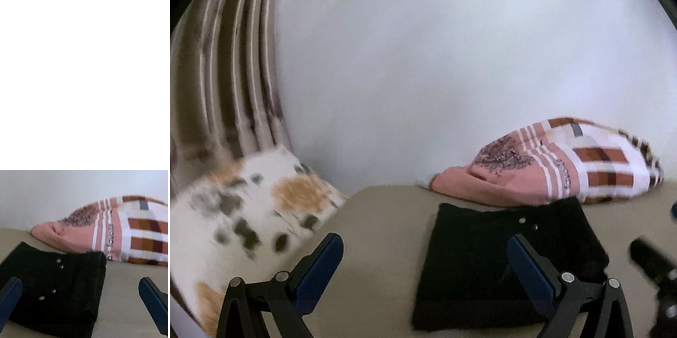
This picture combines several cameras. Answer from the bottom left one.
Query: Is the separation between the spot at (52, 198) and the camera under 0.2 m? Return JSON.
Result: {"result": false}
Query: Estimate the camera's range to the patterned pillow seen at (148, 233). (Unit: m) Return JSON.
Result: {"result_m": 0.328}
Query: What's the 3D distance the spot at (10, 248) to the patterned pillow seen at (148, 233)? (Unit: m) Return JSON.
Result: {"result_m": 0.438}
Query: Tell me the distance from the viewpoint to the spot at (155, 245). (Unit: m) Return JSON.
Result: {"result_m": 0.320}
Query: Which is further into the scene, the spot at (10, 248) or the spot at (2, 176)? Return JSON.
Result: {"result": "spot at (2, 176)"}
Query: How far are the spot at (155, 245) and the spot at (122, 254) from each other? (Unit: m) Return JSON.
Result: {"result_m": 0.092}
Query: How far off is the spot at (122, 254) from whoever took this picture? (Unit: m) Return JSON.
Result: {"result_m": 0.345}
